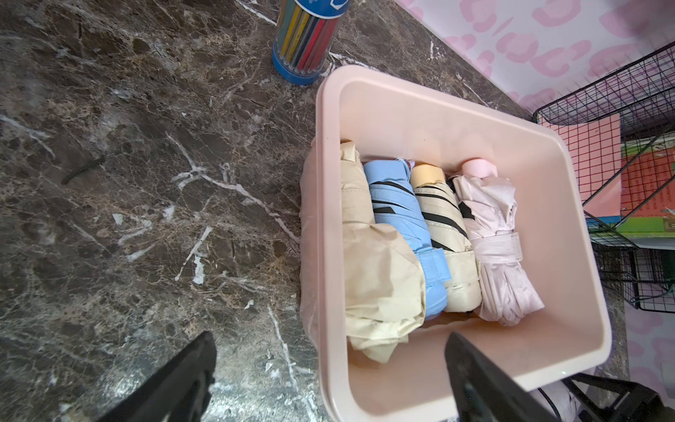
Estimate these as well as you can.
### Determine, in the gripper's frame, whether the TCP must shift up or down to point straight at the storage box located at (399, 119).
up

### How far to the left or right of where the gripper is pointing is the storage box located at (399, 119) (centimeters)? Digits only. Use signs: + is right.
+6.2

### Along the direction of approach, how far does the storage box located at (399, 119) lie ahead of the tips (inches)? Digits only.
6.3

